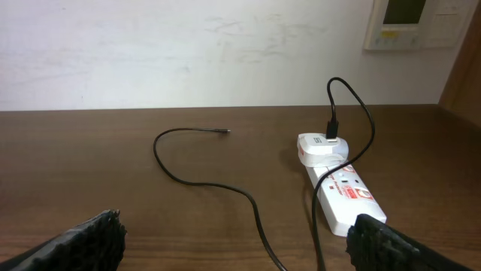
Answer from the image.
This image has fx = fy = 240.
<question>Lateral shift needed to align the end effector with the white adapter @ x=346, y=199 (millimetres)?</question>
<answer>right 135 mm</answer>
<question>What distance along the pointing axis separates the jaws from the white adapter @ x=346, y=199 (millimetres)?</question>
<answer>174 mm</answer>
